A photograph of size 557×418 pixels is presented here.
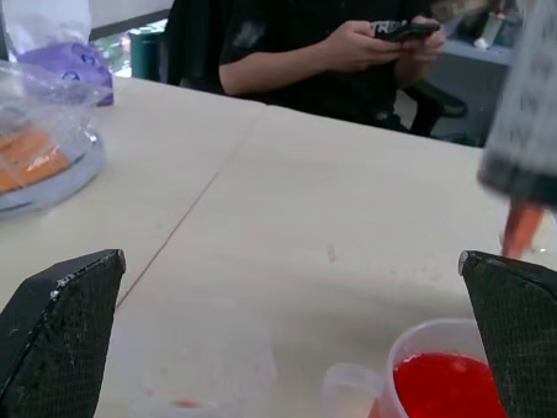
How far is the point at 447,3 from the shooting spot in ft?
4.676

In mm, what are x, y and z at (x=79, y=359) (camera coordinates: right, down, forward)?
(-32, 24, 74)

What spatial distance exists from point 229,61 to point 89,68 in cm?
43.8

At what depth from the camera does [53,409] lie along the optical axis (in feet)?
0.211

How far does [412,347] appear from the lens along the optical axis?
0.235m

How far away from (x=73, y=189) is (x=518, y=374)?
451 mm

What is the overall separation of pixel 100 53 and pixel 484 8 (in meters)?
1.203

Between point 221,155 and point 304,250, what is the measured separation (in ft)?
0.643

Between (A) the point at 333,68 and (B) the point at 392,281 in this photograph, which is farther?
(A) the point at 333,68

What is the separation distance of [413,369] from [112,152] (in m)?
0.431

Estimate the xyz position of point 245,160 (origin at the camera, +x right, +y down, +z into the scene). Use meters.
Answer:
(-0.040, -0.057, 0.582)

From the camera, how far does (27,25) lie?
60.3 centimetres

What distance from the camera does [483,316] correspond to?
0.311 ft

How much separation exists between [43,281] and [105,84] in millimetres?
620

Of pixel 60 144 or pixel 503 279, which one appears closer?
pixel 503 279

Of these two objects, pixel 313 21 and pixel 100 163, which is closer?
pixel 100 163

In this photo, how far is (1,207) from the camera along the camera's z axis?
0.411 m

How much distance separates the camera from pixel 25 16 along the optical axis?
60.0 cm

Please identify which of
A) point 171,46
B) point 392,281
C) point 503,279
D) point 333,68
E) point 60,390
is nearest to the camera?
point 60,390

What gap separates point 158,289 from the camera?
37.5cm

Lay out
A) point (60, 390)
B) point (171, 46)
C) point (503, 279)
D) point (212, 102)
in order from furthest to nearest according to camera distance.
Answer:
point (171, 46) > point (212, 102) > point (503, 279) > point (60, 390)

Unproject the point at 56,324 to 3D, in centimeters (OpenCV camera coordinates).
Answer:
(-3.2, 1.7, 6.7)

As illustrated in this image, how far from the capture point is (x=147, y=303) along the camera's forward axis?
35.8 cm
